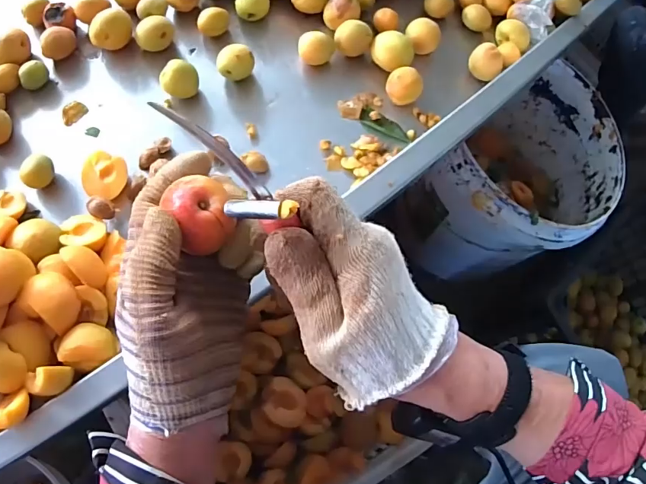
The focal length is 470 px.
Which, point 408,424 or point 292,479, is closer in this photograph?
point 408,424

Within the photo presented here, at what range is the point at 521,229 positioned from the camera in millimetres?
572

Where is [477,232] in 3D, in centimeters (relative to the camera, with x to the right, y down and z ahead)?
(21.9, -1.3, 63.5)

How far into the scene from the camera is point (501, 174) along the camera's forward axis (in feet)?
2.487

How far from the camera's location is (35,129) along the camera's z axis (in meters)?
0.463

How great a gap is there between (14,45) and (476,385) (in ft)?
1.951

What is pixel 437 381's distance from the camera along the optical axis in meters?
0.256

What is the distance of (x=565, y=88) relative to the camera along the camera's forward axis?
27.14 inches

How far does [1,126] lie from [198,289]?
0.372 metres

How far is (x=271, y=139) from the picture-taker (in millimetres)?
490

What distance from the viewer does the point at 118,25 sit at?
0.466 metres

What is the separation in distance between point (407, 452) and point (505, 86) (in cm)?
43.1

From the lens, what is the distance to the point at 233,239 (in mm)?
265

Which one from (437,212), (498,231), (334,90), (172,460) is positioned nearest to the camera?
(172,460)

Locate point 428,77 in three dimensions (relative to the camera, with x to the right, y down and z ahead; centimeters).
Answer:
(13.8, -20.0, 55.0)

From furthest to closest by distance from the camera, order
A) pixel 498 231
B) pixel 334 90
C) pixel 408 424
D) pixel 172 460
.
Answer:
pixel 498 231, pixel 334 90, pixel 408 424, pixel 172 460

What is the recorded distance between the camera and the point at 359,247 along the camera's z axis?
0.233 m

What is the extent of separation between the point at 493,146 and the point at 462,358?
2.122 feet

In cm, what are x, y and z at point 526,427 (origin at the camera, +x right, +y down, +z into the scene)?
(13.7, 11.7, 26.6)

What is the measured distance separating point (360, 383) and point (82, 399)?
0.237 meters

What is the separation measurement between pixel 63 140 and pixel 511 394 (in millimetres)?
497

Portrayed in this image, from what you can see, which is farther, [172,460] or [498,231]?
[498,231]
